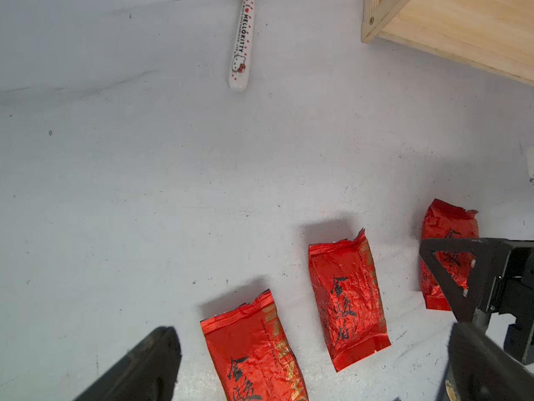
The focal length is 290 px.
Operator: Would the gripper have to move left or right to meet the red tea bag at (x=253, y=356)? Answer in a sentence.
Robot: The side of the gripper that the red tea bag at (x=253, y=356) is on is the left.
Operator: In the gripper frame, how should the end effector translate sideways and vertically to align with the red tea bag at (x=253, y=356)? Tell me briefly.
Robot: The gripper should go 4 centimeters left and 12 centimeters down.
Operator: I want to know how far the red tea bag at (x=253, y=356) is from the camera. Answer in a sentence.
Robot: The camera depth at the red tea bag at (x=253, y=356) is 21 centimeters.
